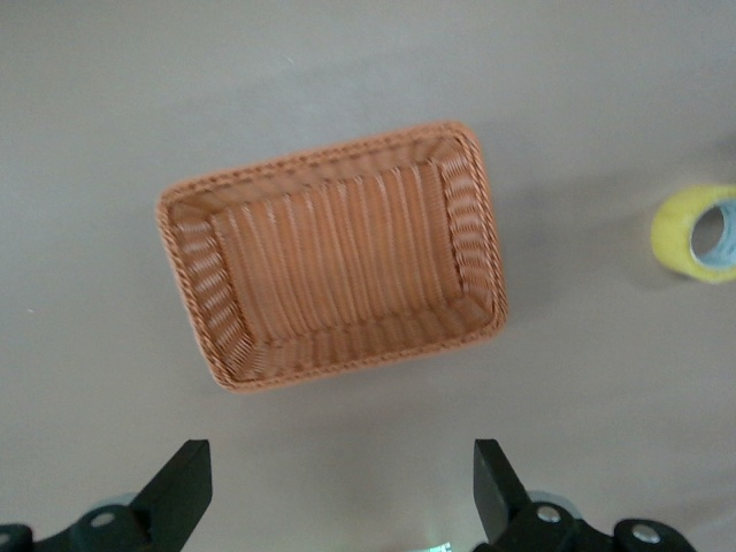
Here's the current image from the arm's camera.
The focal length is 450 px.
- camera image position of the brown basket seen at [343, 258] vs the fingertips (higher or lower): Higher
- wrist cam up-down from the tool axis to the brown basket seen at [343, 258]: Up: 6 cm
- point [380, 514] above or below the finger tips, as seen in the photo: Below
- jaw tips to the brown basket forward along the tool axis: 37 cm
